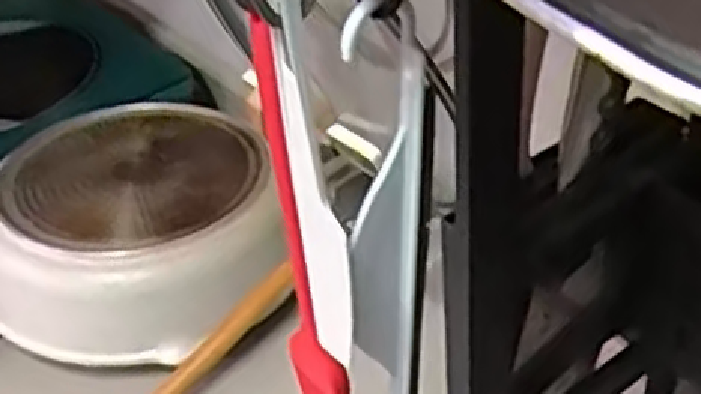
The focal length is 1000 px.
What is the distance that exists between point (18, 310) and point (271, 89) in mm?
552

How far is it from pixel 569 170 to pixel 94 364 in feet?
1.384

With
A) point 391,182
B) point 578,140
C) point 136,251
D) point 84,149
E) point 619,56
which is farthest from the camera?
point 84,149

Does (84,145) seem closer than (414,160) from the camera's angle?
No

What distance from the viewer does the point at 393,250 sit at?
0.360 meters

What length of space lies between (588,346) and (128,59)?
0.674m

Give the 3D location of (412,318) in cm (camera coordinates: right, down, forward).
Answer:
(2.4, 4.7, 39.0)

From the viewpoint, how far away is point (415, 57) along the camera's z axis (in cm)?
31.5

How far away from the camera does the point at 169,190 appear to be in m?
0.797

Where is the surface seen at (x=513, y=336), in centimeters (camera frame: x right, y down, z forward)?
(8.9, 7.6, 54.9)

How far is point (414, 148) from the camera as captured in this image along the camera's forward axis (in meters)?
0.338

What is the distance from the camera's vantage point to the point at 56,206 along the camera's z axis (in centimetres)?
83.2

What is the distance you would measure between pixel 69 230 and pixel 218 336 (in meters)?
0.145

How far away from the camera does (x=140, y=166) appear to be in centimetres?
83.0

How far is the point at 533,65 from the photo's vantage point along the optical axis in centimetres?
46.9

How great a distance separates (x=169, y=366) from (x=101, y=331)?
5.7 cm

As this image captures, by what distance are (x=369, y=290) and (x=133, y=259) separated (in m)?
0.425

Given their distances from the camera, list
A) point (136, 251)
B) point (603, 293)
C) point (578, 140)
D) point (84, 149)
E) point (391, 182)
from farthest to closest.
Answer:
point (84, 149) → point (136, 251) → point (603, 293) → point (578, 140) → point (391, 182)

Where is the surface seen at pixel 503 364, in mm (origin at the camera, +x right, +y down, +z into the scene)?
(85, 94, 560)

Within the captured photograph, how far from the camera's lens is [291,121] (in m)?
0.309

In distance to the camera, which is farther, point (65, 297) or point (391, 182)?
point (65, 297)

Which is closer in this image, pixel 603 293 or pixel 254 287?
pixel 603 293

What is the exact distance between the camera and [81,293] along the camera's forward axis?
757 mm
